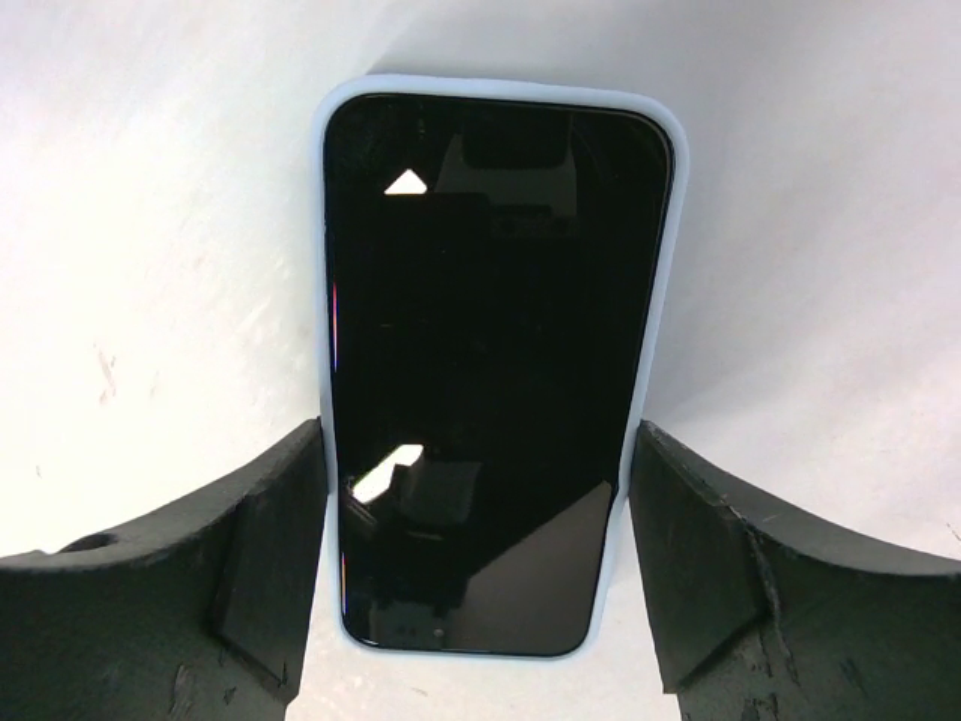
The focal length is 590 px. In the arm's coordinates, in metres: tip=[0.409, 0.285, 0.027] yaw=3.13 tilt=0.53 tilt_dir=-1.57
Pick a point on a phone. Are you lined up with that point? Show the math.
Phone: pixel (499, 217)
Where the gripper would land: (482, 431)
Offset right in the image ≈ 0.004 m
Offset up in the image ≈ 0.054 m
Image right, in the arm's axes = (cos(yaw), sin(yaw)) = (cos(3.13), sin(3.13)) = (-1.000, 0.012)
Image up, in the arm's axes = (-sin(yaw), cos(yaw)) = (-0.012, -1.000)
Move = offset right × image right + offset up × image up = 0.004 × (-1.000, 0.012) + 0.054 × (-0.012, -1.000) = (-0.005, -0.054) m
Target = tip + move = (0.409, 0.285) + (-0.005, -0.054) = (0.404, 0.231) m
Length of the move = √((-0.005)² + (-0.054)²) = 0.054 m
Lined up (within 0.02 m)? 0.054 ≥ 0.02, so no
